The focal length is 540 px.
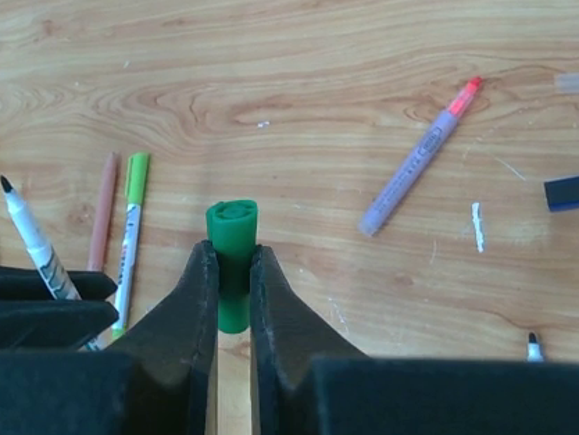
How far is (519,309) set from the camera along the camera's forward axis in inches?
10.75

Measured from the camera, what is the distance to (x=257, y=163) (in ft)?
1.200

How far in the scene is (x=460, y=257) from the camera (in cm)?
29.1

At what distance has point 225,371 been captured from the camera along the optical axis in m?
0.345

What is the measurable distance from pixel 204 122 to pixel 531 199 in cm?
22.5

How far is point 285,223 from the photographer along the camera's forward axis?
0.346m

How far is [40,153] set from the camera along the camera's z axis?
1.604 feet

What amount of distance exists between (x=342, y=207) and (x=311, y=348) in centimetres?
25.1

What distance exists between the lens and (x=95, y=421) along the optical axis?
0.031 meters

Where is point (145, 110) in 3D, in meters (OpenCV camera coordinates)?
(-0.118, -0.088, 0.431)

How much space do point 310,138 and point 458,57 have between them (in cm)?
10.0

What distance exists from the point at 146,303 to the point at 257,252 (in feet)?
0.900

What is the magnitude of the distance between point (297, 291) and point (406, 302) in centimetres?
6.6

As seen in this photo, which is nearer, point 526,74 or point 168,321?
point 168,321

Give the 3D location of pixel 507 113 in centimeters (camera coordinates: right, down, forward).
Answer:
(11.5, -5.6, 29.3)

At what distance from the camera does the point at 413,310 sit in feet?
0.975

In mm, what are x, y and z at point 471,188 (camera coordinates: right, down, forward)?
(96, -16, 295)

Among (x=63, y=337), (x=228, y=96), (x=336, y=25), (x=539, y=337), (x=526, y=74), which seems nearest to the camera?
(x=63, y=337)

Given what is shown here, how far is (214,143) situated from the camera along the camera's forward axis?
387mm

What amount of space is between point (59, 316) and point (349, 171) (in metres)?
0.183

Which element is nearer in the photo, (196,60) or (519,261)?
(519,261)

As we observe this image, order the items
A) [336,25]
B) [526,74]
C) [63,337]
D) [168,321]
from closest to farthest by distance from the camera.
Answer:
[168,321] < [63,337] < [526,74] < [336,25]

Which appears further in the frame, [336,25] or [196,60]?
[196,60]
